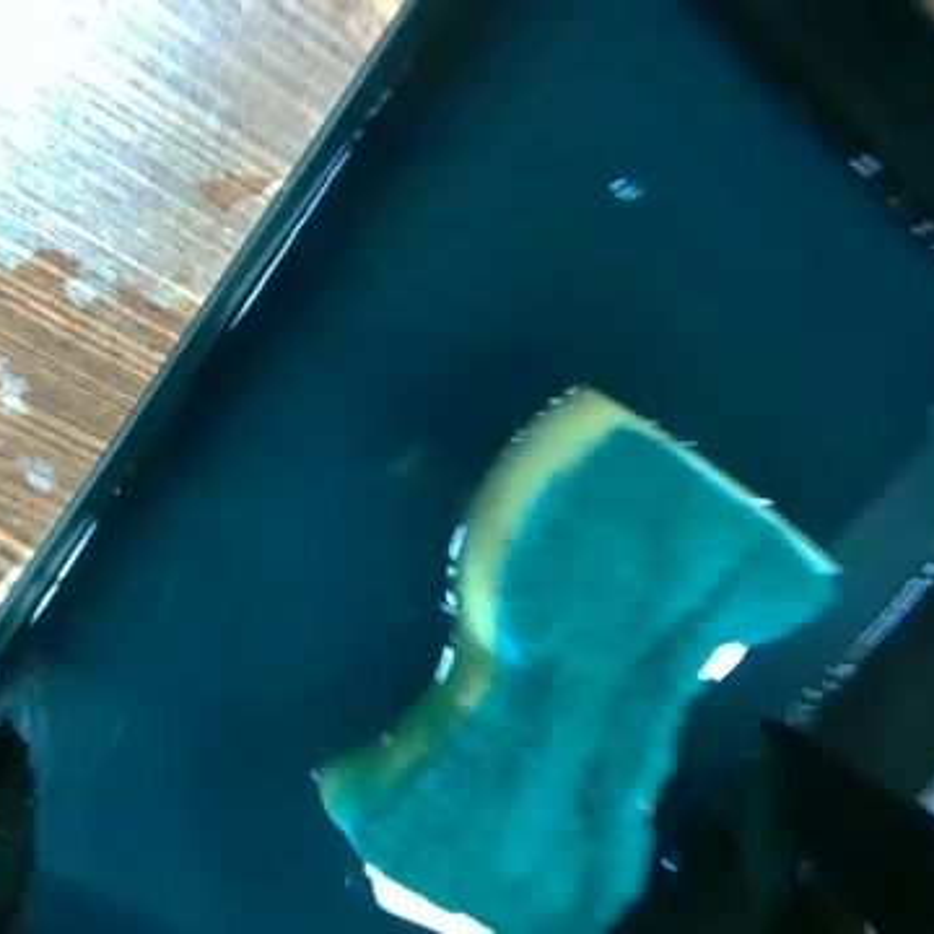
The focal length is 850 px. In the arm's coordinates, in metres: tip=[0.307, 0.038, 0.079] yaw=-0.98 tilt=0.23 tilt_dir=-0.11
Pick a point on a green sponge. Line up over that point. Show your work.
Green sponge: at (636, 569)
Where the gripper would land: (321, 508)
Gap right in the image ~ 0.060 m
Gap up in the image ~ -0.005 m
Image right, in the arm's axes = (cos(yaw), sin(yaw)) = (cos(-0.98), sin(-0.98)) = (0.557, -0.830)
Image up, in the arm's axes = (-sin(yaw), cos(yaw)) = (0.830, 0.557)
Move = gap right * image right + gap up * image up = 0.060 * (0.557, -0.830) + (-0.005) * (0.830, 0.557) = (0.029, -0.053) m
Target = tip + move = (0.307, 0.038) + (0.029, -0.053) = (0.336, -0.015) m
Length of the move = sqrt(0.029**2 + (-0.053)**2) = 0.060 m
Already lined up (within 0.02 m)? 0.060 >= 0.02, so no
